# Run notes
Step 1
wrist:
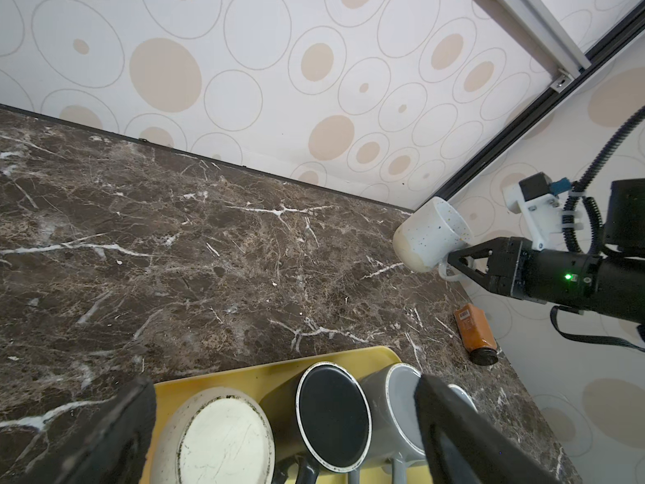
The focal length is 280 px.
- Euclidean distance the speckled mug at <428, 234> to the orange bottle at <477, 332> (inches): 10
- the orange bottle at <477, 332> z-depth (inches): 21
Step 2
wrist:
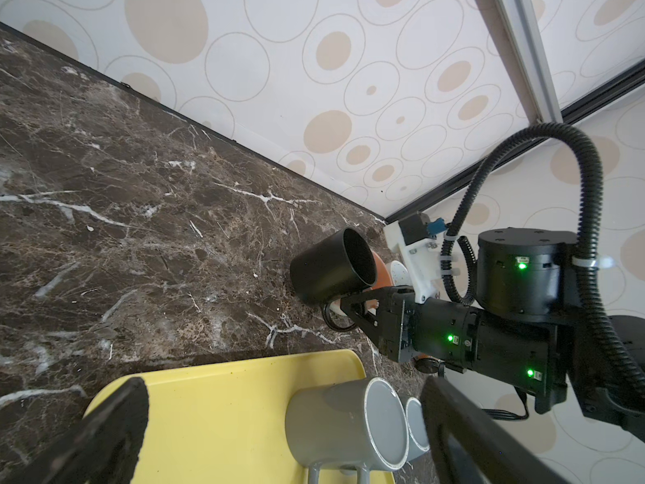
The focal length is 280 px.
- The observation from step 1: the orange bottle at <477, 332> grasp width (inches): 2
